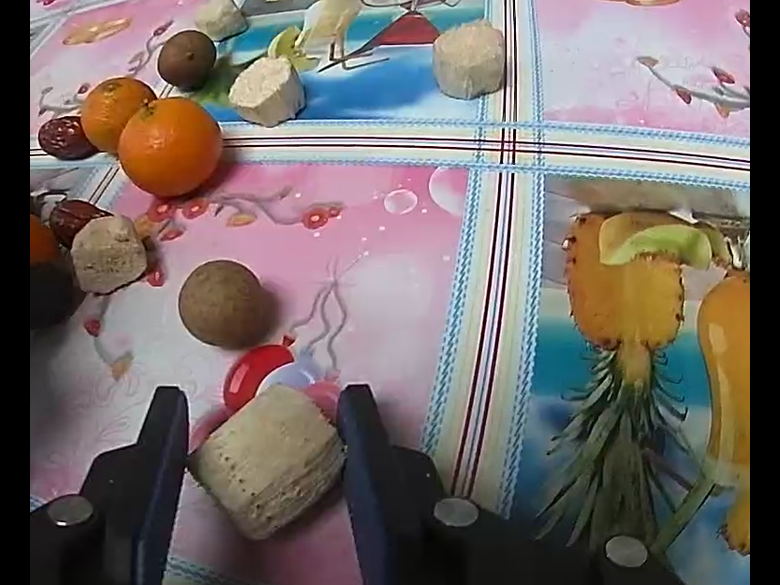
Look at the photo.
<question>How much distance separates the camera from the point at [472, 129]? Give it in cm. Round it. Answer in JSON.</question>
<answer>{"result_cm": 18}</answer>
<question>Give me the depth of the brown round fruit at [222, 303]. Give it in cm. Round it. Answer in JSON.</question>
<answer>{"result_cm": 14}</answer>
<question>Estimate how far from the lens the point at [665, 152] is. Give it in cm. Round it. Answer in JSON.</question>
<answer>{"result_cm": 17}</answer>
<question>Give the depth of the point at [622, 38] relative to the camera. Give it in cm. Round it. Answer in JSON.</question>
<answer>{"result_cm": 20}</answer>
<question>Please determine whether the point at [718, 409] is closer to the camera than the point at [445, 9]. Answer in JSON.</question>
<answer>{"result": true}</answer>
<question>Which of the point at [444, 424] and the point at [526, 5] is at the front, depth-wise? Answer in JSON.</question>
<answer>{"result": "point at [444, 424]"}</answer>
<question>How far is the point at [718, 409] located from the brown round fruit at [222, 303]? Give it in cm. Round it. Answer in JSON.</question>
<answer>{"result_cm": 12}</answer>
